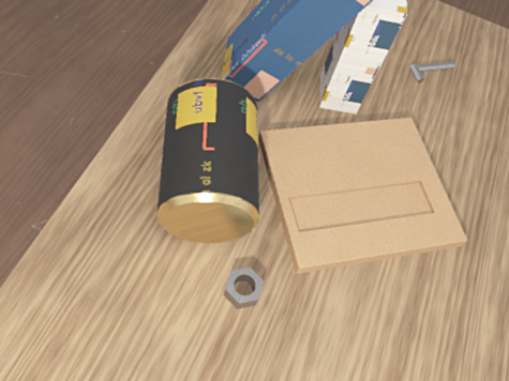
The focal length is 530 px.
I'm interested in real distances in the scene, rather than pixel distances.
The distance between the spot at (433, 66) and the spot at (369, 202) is 19 centimeters.
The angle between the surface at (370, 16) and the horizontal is 90 degrees.
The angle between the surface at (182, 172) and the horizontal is 35 degrees.
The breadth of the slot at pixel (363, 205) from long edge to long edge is 3 centimeters.
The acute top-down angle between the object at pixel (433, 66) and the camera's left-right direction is 16 degrees.
